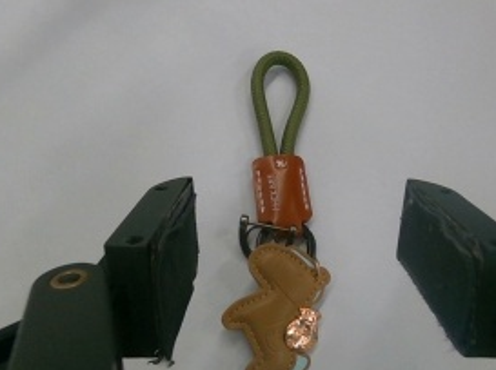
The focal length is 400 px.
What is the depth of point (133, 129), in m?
0.198
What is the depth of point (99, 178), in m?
0.187
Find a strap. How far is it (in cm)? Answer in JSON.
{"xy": [275, 58], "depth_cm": 21.5}
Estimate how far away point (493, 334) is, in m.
0.080
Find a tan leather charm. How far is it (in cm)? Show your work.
Location: (273, 314)
Edges: (239, 301), (315, 335)
Apparent span = √((315 − 239)² + (335 − 301)²) = 83 px
Actual span ≈ 3.5 cm
Distance from the camera = focal length × actual span ÷ apparent span = 400 × 3.5 ÷ 83 = 16.9 cm
